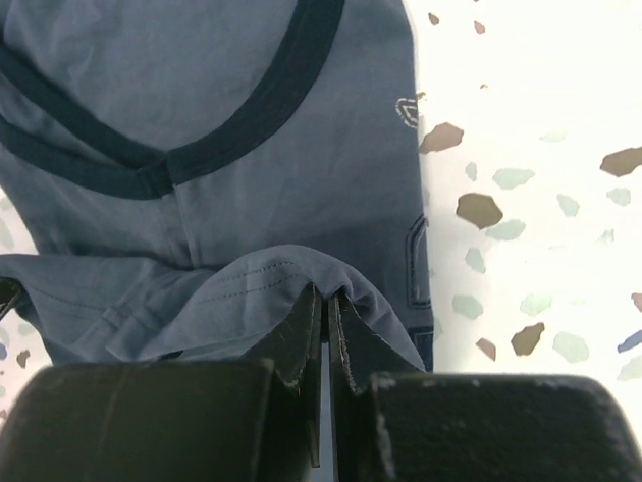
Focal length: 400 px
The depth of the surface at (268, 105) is 19.7 cm.
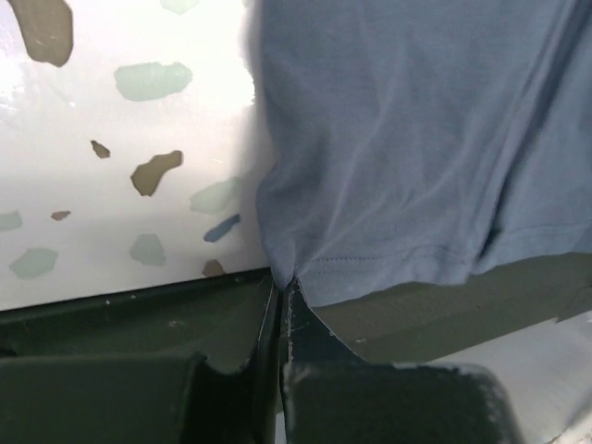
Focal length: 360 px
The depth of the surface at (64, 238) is 11.7 cm.
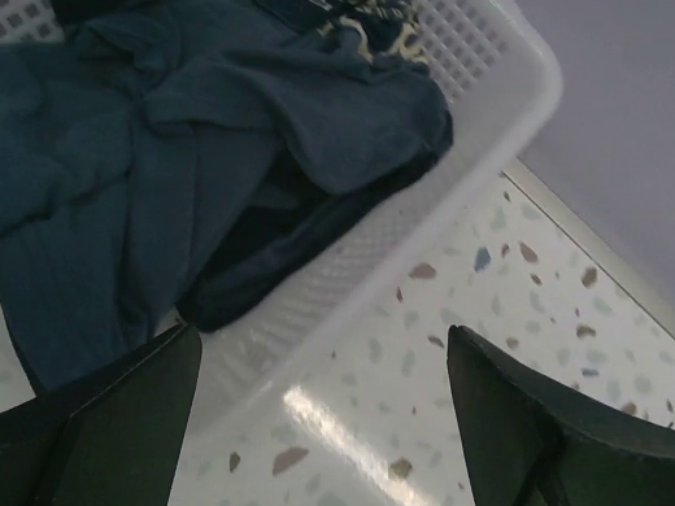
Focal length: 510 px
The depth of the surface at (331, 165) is 33.9 cm.
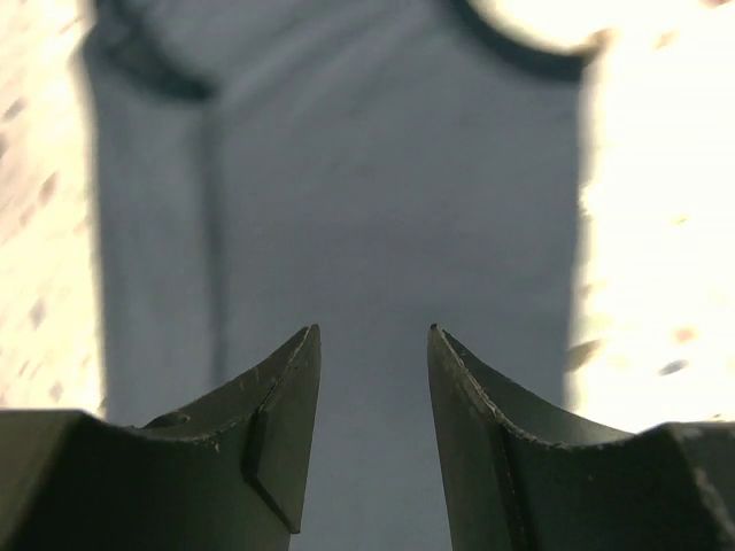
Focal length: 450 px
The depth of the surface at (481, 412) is 7.9 cm.
